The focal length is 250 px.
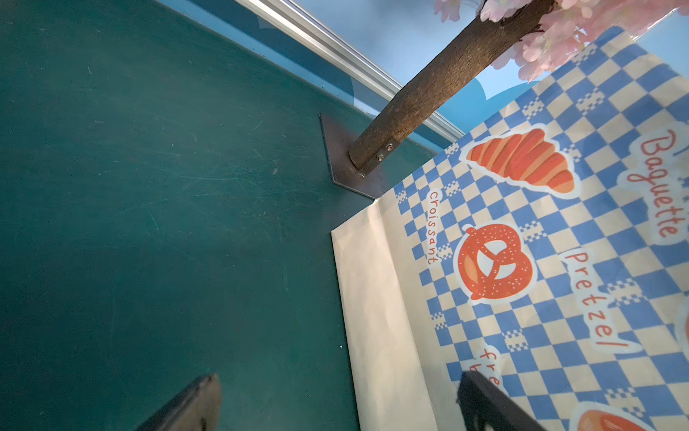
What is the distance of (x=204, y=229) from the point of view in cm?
21.0

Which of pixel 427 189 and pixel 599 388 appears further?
pixel 427 189

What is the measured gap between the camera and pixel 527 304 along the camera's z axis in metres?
0.153

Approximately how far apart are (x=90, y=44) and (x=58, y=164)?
0.125m

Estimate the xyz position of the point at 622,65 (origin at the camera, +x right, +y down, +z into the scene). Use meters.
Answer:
(0.158, -0.079, 0.149)

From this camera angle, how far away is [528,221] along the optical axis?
0.165 m

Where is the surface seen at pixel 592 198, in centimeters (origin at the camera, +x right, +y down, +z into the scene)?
(14.2, -0.9, 14.5)

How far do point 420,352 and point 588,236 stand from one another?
0.129 m

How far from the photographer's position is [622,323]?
124 millimetres

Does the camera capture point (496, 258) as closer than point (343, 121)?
Yes

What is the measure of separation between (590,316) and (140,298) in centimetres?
27.1

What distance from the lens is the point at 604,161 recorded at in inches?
5.71

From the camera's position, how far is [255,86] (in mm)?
345

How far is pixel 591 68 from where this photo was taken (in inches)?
6.35

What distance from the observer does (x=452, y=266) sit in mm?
192

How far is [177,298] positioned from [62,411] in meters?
0.072

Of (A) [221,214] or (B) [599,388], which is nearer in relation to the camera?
(B) [599,388]

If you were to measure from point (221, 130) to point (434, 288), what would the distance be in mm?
260

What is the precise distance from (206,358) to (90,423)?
59mm

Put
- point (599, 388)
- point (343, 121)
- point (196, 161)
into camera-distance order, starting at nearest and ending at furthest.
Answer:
point (599, 388) < point (196, 161) < point (343, 121)

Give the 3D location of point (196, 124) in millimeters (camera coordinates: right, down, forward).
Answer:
(-151, -85, 254)

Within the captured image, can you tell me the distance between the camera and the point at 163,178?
20.9cm

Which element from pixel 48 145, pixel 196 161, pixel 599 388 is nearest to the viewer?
pixel 599 388
